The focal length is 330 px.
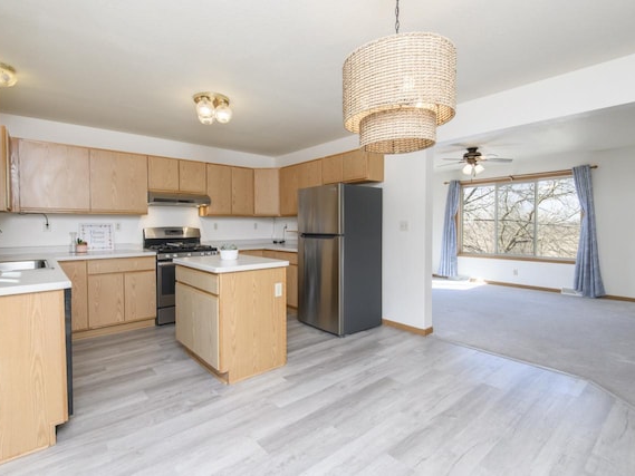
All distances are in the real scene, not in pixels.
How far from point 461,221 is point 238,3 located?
22.1 ft

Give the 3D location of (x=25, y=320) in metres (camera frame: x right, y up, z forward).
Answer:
(-1.51, -0.42, 1.63)

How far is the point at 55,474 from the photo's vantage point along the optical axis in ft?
4.96

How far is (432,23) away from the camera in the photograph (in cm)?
199

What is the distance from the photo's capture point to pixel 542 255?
248 inches

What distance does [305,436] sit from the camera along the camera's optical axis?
1851 millimetres

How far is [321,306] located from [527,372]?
196cm

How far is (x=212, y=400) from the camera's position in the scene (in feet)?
7.25

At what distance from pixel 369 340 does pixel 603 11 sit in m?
3.00

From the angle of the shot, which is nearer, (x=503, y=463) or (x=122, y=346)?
(x=503, y=463)

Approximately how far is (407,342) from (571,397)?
4.38 feet

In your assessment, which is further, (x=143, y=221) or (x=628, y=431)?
(x=143, y=221)

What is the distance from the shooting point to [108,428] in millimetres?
1870

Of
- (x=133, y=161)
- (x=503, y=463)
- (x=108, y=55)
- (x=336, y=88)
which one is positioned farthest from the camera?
(x=133, y=161)

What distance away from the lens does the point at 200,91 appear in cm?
291

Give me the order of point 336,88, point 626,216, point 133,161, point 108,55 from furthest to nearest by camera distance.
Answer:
point 626,216 > point 133,161 > point 336,88 > point 108,55

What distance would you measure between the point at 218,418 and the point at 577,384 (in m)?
2.63

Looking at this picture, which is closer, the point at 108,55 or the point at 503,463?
the point at 503,463

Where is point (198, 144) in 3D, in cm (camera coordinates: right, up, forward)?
(-177, 139, 476)

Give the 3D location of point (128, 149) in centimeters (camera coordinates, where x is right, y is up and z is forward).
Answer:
(-246, 115, 417)

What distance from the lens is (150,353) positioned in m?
2.99

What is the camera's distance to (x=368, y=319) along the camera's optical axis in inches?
149

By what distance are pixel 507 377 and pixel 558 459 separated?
0.97 m
